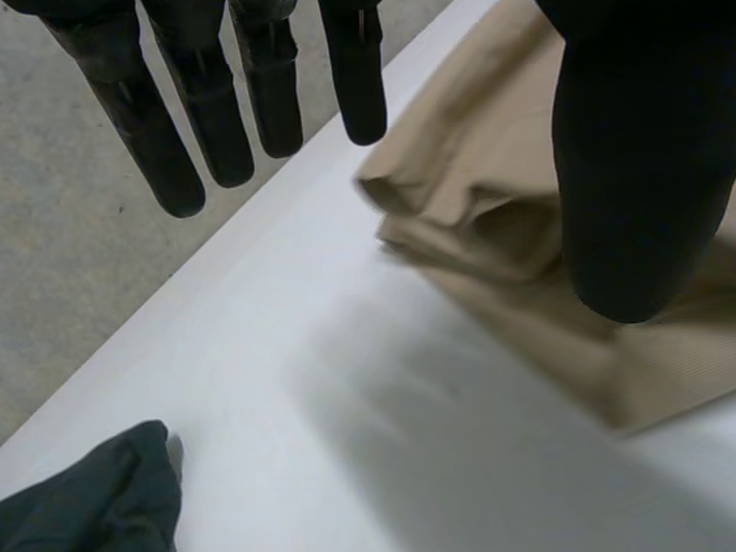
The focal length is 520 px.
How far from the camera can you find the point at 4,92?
533 mm

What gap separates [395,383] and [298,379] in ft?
0.239

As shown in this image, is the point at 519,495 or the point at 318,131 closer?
the point at 519,495

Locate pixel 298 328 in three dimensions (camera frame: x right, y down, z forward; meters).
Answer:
(-0.044, 0.034, 0.328)

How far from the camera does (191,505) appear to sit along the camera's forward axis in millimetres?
264

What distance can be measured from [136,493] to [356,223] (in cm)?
22.9

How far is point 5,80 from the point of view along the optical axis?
1.745 feet

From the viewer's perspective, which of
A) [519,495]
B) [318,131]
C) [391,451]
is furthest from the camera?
[318,131]

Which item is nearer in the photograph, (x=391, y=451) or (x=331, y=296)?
(x=391, y=451)

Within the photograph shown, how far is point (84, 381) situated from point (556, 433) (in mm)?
547

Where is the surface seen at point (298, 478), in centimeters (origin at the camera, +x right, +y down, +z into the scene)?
(-3.1, 9.0, 22.7)

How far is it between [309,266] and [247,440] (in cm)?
15.0

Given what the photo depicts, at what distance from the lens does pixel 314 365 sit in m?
0.285

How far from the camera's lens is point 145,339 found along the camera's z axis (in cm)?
52.3

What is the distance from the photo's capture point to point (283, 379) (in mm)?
296

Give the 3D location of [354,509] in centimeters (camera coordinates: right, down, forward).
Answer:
(-0.5, 9.0, 19.6)

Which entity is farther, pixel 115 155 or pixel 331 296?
pixel 115 155

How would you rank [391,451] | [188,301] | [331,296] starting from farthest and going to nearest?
[188,301] > [331,296] > [391,451]

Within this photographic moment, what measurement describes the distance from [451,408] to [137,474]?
178mm

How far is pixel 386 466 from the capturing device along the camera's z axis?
20.2cm

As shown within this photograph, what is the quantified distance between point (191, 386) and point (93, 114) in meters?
0.385

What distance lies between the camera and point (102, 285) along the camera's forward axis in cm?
61.6

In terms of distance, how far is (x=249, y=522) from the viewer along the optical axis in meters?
0.227
